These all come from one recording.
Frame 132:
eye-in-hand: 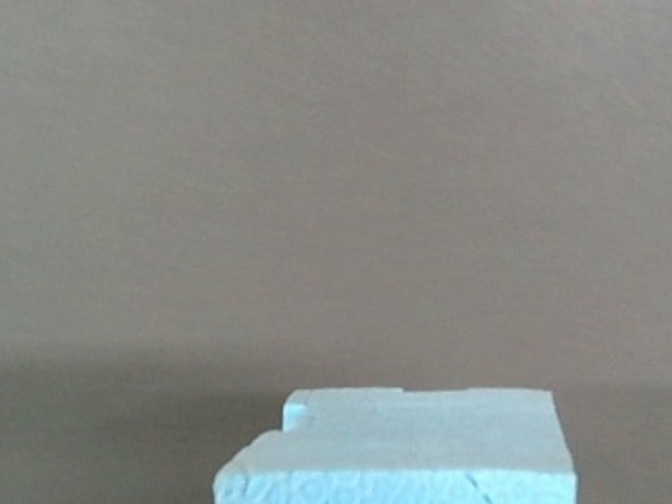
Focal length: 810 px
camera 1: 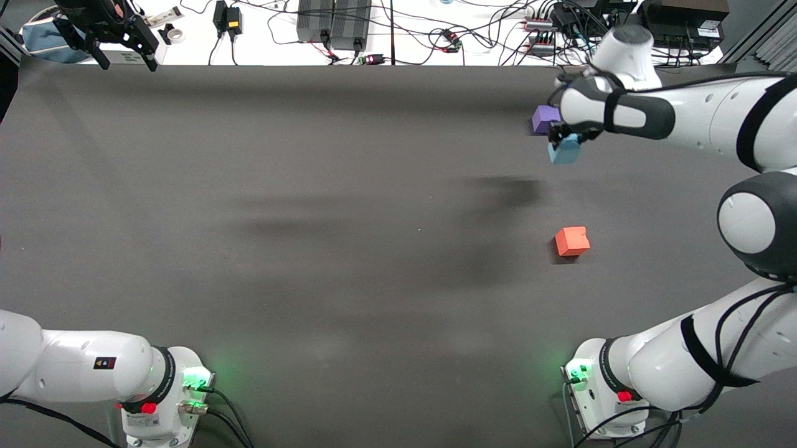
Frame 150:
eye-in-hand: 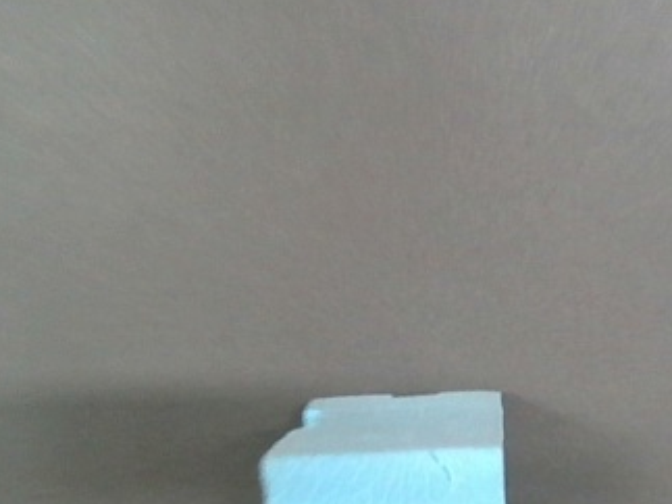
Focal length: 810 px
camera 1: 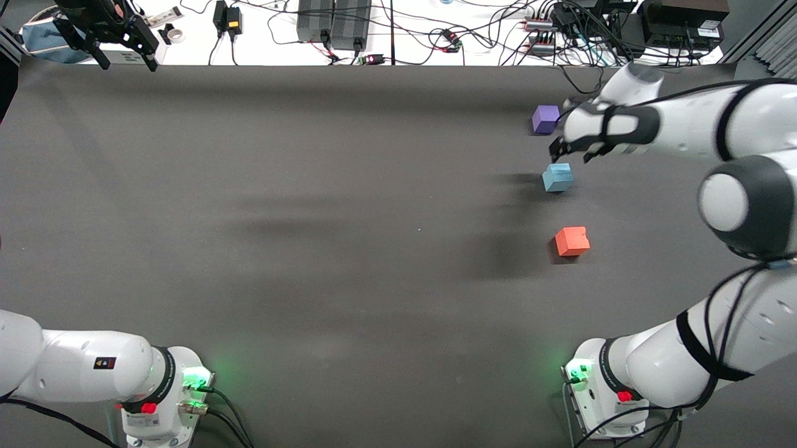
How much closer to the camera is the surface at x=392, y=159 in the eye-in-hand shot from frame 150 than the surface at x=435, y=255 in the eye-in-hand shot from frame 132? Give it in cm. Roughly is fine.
5
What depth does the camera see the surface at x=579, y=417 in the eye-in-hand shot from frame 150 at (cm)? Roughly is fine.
24
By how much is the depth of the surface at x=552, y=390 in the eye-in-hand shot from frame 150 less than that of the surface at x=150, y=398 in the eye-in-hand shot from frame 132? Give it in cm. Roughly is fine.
7
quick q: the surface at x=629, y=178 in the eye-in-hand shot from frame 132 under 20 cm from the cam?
Nope
